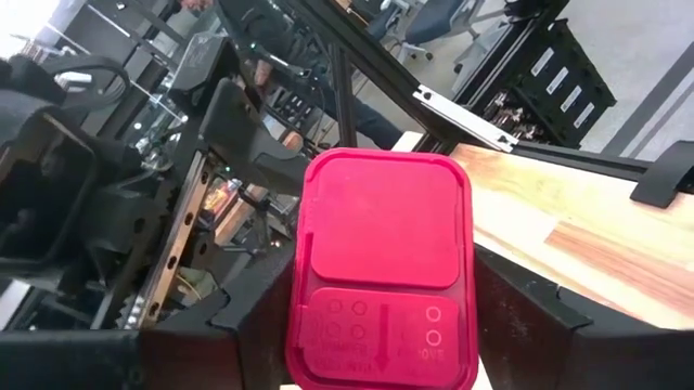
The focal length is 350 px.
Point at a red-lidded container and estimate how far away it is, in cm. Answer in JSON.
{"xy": [382, 335], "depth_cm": 8.2}
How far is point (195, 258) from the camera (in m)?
0.176
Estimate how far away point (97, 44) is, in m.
3.900
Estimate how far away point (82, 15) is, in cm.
383.9
